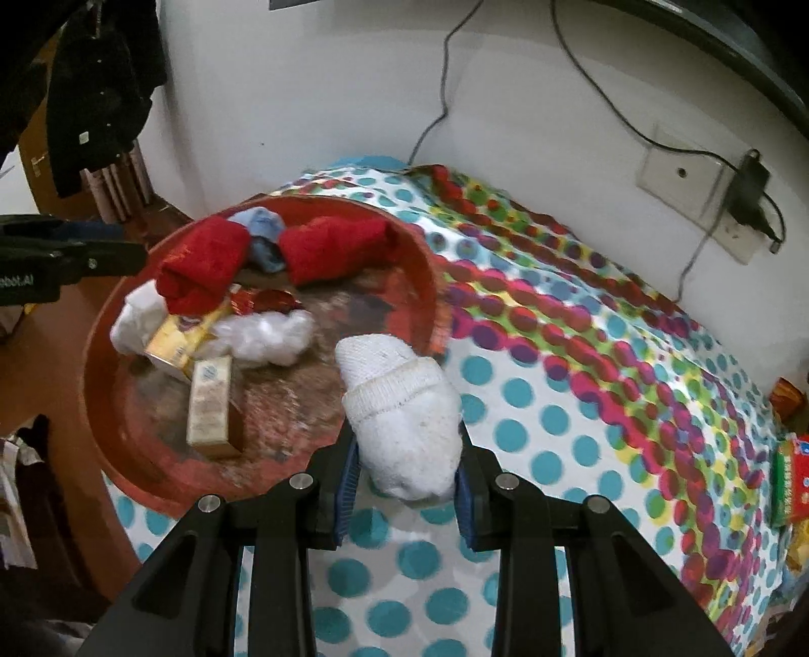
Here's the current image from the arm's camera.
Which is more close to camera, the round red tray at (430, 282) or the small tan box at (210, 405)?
It's the small tan box.
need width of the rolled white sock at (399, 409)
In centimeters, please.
Maybe 3.7 cm.
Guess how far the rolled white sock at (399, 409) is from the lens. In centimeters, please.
About 9.8 cm.
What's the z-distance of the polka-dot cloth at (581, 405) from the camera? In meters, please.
Somewhere near 0.209 m.
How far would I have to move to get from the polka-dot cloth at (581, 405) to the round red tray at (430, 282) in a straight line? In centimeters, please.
Roughly 15.2 cm.
